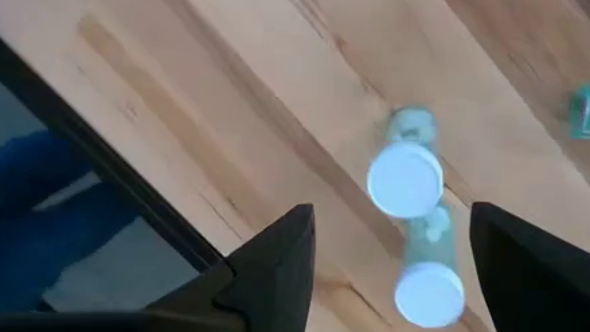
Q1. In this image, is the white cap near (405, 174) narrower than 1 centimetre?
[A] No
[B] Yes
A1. A

